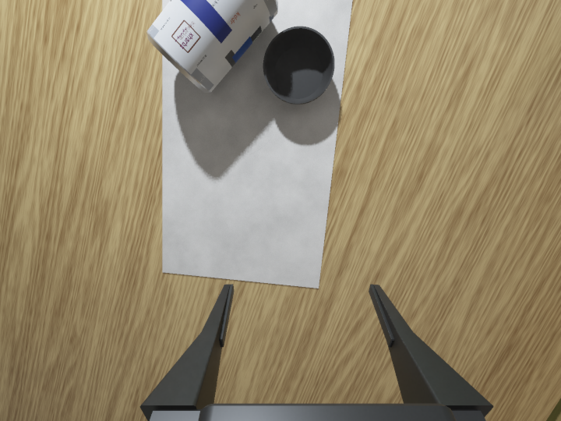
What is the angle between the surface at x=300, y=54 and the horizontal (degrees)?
0
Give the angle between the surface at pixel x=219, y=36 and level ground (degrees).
42
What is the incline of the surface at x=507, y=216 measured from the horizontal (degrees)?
0
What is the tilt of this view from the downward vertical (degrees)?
11
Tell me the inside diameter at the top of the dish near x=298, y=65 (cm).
7
